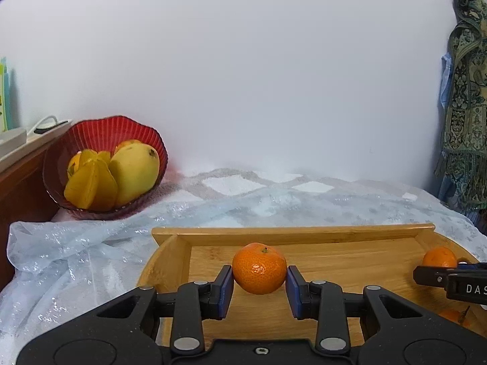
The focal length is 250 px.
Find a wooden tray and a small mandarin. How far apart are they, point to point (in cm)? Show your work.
Wooden tray: at (296, 232), depth ≈ 27.6 cm
Small mandarin: at (259, 273), depth ≈ 13.7 cm
Gap in the image plane ≈ 4.1 cm
Depth gap = 27.6 - 13.7 = 13.9 cm
Straight-line distance = √(gap in the image plane² + depth gap²) = √(4.1² + 13.9²) = 14.5 cm
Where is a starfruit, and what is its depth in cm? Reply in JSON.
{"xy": [90, 184], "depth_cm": 26.4}
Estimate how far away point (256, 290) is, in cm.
13.8
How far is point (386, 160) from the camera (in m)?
0.598
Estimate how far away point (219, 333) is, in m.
0.175
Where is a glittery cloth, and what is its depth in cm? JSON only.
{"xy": [94, 247], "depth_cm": 23.4}
